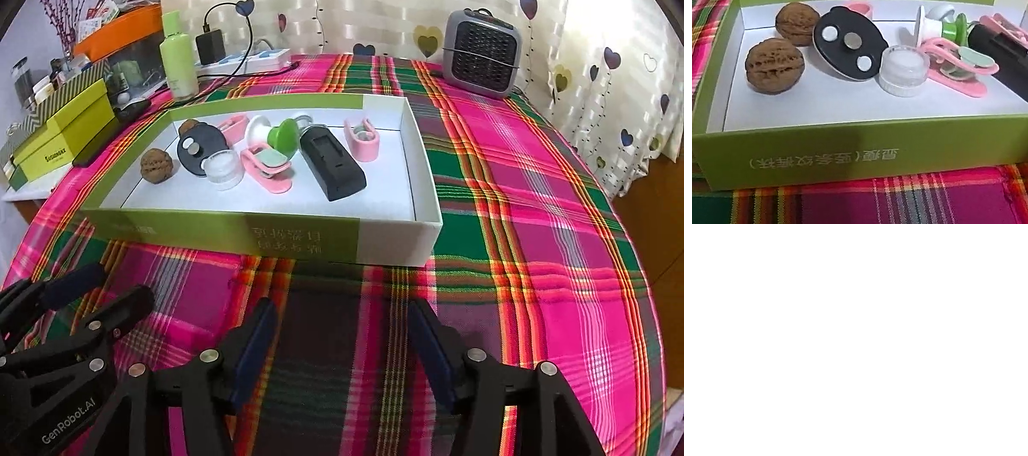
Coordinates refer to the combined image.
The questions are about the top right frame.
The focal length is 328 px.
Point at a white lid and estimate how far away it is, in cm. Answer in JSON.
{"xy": [903, 71], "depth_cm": 16.8}
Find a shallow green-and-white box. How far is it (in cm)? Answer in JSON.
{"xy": [895, 163], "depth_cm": 13.6}
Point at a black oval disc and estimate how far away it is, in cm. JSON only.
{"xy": [848, 49], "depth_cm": 17.8}
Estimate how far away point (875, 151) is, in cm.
12.8
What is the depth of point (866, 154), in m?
0.129
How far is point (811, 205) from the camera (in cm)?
13.6
